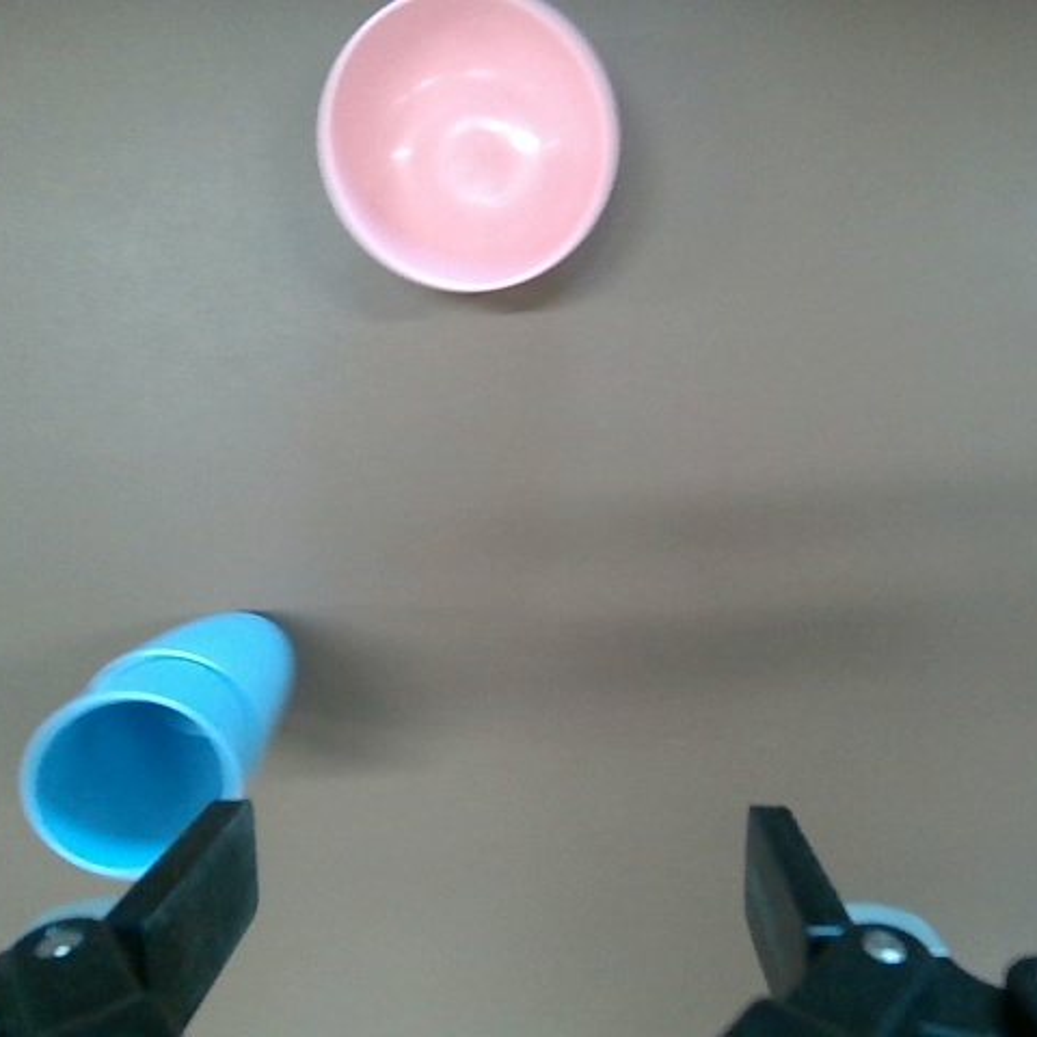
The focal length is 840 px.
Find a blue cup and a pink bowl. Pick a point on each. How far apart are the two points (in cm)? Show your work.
Blue cup: at (163, 735), depth ≈ 41.6 cm
Pink bowl: at (465, 109), depth ≈ 42.0 cm
Gap across the image ≈ 35.0 cm
Depth gap = 42.0 - 41.6 = 0.4 cm
Total distance = √(gap across the image² + depth gap²) = √(35.0² + 0.4²) = 35.0 cm
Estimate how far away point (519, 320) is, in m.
0.455
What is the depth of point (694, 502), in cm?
47.8
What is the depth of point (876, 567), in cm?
49.0
